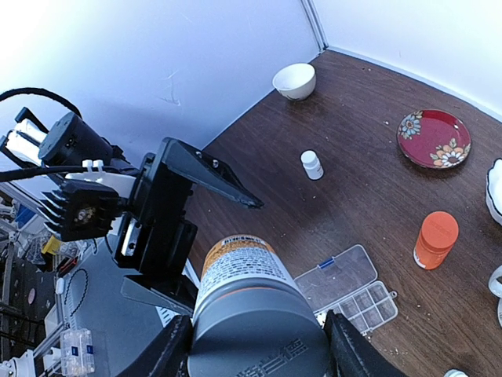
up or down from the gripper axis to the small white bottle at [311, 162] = down
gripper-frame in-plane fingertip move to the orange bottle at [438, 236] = 23cm right / 8cm down
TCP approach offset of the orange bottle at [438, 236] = 17cm
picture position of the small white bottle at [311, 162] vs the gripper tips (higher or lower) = higher
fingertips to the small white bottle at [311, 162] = 43cm
